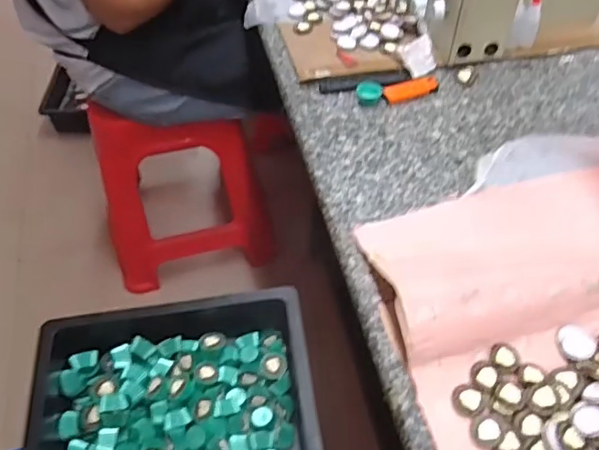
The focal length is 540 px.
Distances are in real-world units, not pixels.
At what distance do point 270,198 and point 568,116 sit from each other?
0.737 meters

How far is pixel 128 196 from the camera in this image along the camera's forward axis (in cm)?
123.5

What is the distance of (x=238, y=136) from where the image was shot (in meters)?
1.260

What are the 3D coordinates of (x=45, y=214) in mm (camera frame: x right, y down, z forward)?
(-690, -24, 1568)

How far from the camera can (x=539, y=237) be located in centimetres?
55.6

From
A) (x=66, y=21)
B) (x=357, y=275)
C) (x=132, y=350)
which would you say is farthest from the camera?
(x=66, y=21)

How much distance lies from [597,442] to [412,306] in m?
0.181

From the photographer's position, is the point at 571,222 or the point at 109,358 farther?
the point at 109,358

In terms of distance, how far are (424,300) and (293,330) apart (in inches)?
9.52

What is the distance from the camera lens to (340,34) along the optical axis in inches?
32.47

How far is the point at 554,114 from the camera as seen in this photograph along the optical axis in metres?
0.721

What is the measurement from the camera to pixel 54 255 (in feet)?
5.218

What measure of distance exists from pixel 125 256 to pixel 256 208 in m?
0.336

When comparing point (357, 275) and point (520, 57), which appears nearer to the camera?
point (357, 275)

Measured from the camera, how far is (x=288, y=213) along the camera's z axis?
1315 millimetres

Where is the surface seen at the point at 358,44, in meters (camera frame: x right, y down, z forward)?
(0.089, -0.264, 0.807)

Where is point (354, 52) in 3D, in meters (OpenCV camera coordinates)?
(0.082, -0.247, 0.789)

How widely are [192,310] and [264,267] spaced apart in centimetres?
62.4

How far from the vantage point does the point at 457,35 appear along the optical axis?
2.455 feet

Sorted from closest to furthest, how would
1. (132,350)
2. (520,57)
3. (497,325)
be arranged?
(497,325) < (132,350) < (520,57)

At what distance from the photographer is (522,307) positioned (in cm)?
48.7

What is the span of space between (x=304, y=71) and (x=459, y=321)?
1.414 ft
